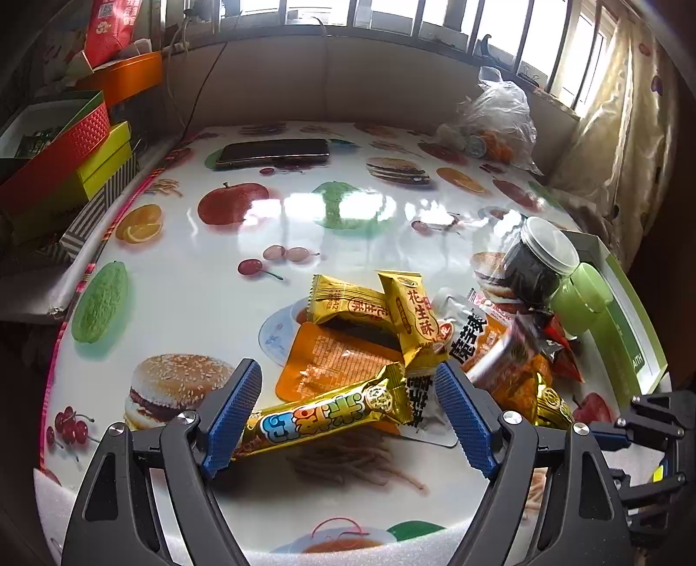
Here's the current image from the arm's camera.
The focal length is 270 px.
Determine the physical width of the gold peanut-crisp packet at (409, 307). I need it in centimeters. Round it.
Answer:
3cm.
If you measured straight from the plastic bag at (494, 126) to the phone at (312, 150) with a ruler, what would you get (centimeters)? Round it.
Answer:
36cm.
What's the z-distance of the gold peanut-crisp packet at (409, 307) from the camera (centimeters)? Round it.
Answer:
16cm.
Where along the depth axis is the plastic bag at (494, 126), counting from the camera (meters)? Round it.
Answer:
0.39m.
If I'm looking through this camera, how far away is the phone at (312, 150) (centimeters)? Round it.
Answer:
34cm.
